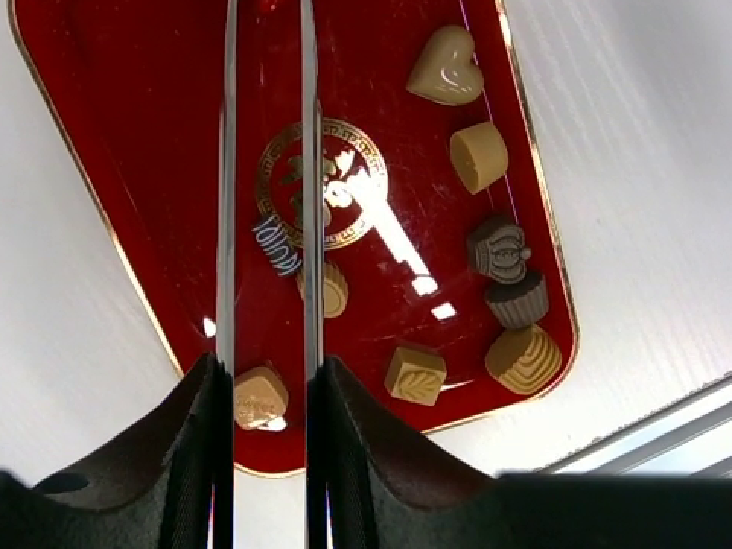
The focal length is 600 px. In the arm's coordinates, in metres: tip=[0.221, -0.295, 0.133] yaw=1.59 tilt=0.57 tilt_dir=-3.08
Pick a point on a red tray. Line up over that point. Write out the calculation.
Red tray: pixel (117, 11)
Spot straight below the gripper: (279, 263)
Gap right in the image ≈ -0.062 m
Gap up in the image ≈ 0.099 m
Image right, in the arm's axes = (cos(yaw), sin(yaw)) = (cos(1.59), sin(1.59)) = (-0.019, 1.000)
Image up, in the arm's axes = (-sin(yaw), cos(yaw)) = (-1.000, -0.019)
Move = gap right × image right + gap up × image up = -0.062 × (-0.019, 1.000) + 0.099 × (-1.000, -0.019) = (-0.098, -0.064) m
New position = tip + move = (0.221, -0.295) + (-0.098, -0.064) = (0.123, -0.359) m
Distance to move = √((-0.098)² + (-0.064)²) = 0.117 m
Already lined up (within 0.02 m)? 0.117 ≥ 0.02, so no
